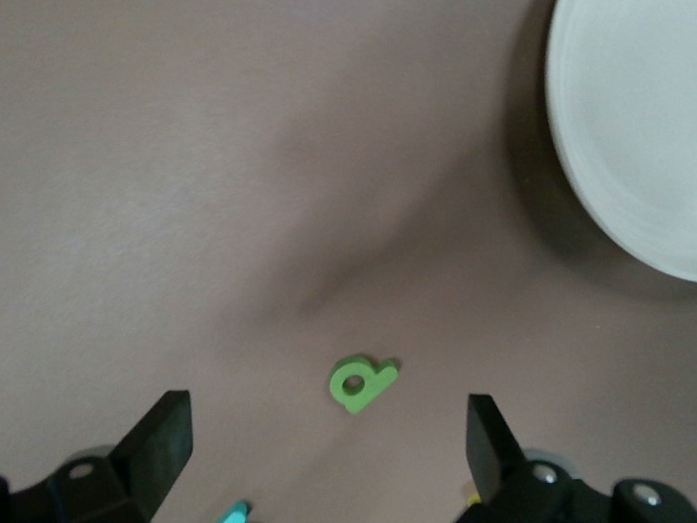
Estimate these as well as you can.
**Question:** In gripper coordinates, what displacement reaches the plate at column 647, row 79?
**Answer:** 0.148 m right, then 0.126 m up, then 0.073 m forward

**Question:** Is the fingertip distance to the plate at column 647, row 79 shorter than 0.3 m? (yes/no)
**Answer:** Yes

